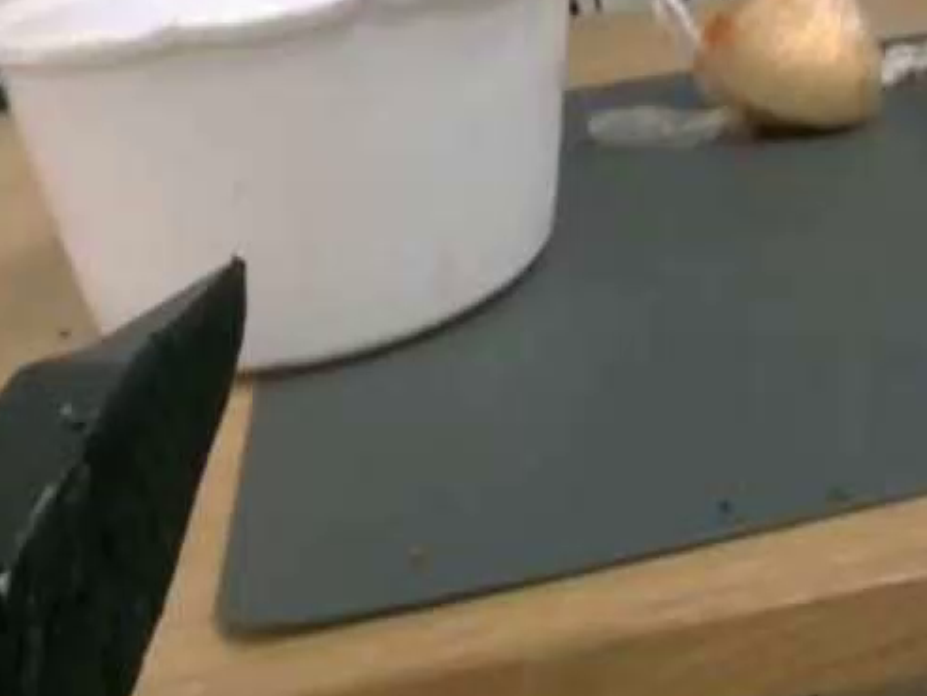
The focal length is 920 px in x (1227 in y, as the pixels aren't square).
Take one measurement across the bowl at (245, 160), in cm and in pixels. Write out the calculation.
Physical size ≈ 18.2 cm
Edge pixels: (46, 201), (564, 95)
Size in pixels = √((564 - 46)² + (201 - 95)²) = 529 px
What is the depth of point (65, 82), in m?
0.271
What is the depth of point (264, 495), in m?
0.258
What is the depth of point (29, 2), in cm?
36.7
